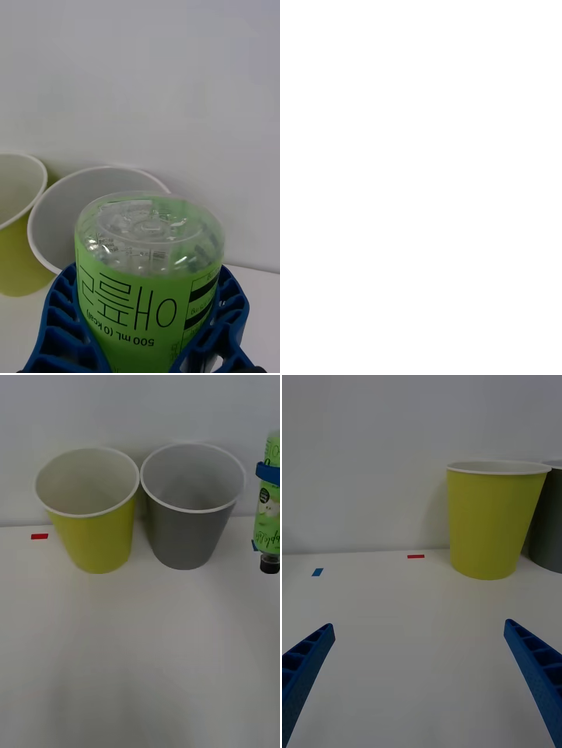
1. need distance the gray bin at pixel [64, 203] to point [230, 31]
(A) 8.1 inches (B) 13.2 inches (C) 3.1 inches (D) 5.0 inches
B
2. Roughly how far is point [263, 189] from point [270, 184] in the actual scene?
0.5 inches.
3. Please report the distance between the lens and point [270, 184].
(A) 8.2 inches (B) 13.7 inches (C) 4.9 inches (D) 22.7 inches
B
